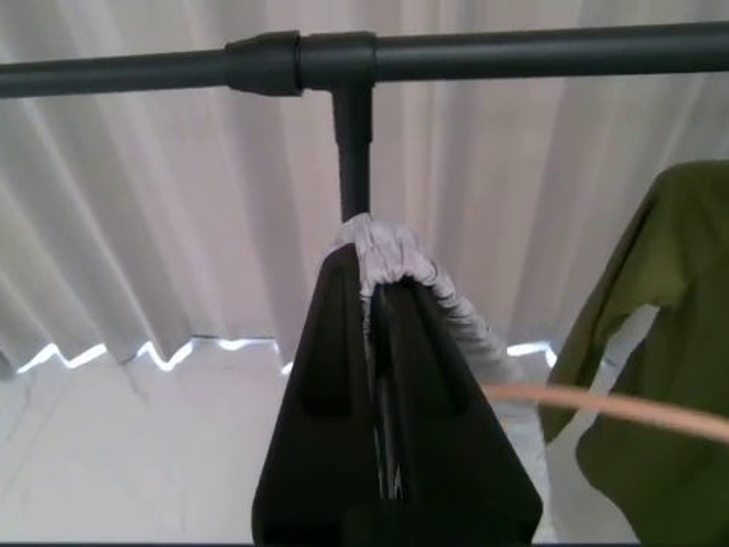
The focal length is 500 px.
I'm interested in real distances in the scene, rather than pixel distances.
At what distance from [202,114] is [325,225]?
15.37 inches

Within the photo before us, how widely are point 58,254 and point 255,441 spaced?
28.40 inches

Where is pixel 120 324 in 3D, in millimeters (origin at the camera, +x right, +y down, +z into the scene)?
(-744, 156, 1441)

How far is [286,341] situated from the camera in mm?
1435

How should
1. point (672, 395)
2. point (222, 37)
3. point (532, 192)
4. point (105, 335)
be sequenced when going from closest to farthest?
point (672, 395), point (222, 37), point (532, 192), point (105, 335)

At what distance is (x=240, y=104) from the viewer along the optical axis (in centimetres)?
99.3

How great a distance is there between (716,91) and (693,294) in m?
0.66

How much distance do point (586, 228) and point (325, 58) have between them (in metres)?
1.09

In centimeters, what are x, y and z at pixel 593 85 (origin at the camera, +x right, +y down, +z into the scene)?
(43.3, -35.8, 97.5)

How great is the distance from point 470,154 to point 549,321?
616 millimetres

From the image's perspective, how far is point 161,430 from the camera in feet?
4.43

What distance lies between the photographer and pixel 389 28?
904mm

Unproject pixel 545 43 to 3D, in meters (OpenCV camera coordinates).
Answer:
(0.096, -0.122, 0.270)

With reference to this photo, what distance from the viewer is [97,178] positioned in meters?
1.10

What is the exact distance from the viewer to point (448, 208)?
117.6cm

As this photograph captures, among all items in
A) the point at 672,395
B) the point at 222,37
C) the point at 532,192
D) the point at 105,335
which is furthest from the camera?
the point at 105,335

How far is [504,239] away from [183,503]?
104.3 cm

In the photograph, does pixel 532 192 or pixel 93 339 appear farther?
pixel 93 339

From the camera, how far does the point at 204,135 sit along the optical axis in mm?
1062

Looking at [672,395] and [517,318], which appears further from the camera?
[517,318]

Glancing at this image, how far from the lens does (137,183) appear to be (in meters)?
1.16

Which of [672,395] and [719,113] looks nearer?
[672,395]

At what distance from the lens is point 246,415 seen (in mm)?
1382
